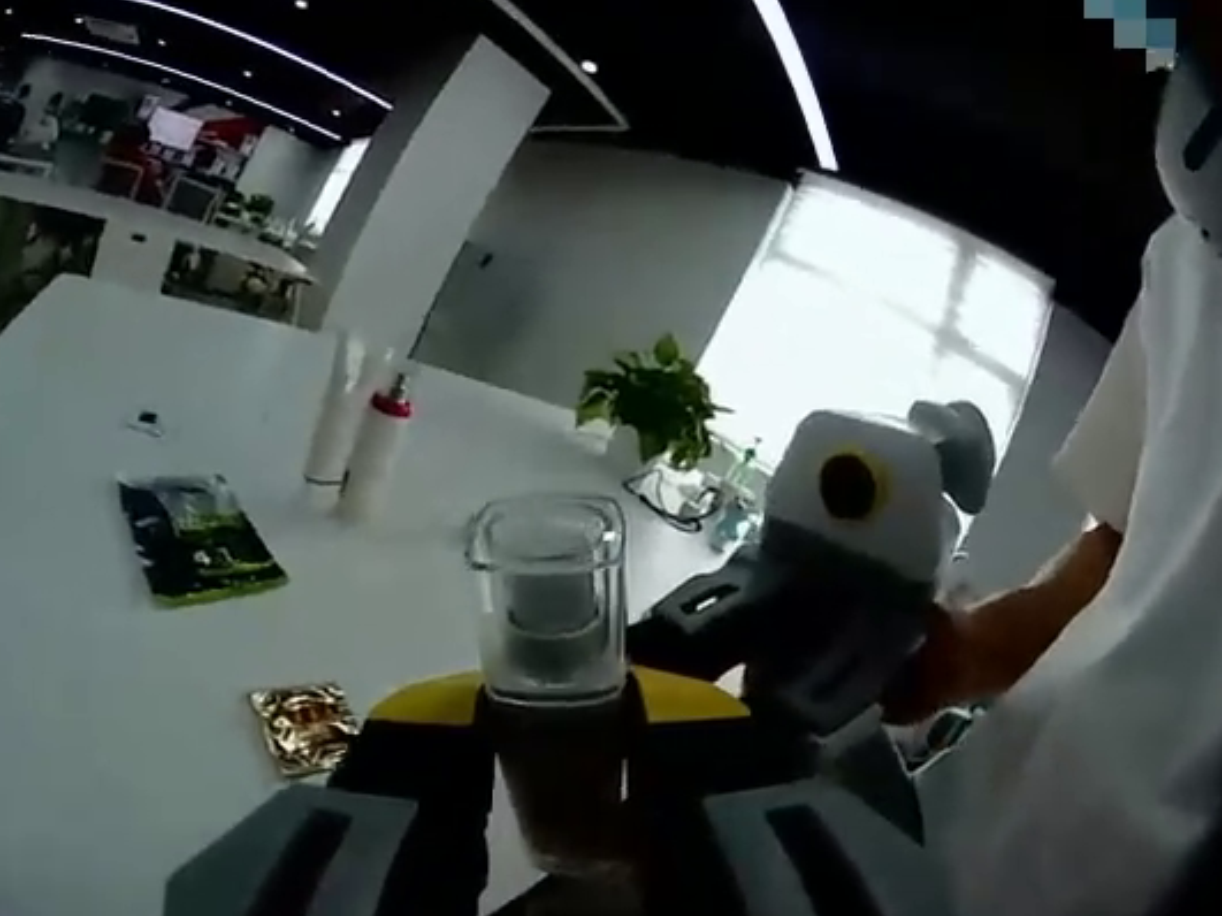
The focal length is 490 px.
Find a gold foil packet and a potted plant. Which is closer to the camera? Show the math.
Gold foil packet: pixel (311, 726), depth ≈ 23.2 cm
Potted plant: pixel (654, 397), depth ≈ 120.5 cm
Depths: 23.2 < 120.5
Closer: gold foil packet
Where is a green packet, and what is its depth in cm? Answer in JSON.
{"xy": [199, 546], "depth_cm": 30.4}
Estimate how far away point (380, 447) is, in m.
0.46
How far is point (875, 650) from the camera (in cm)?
12.3
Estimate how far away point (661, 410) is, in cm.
119.9
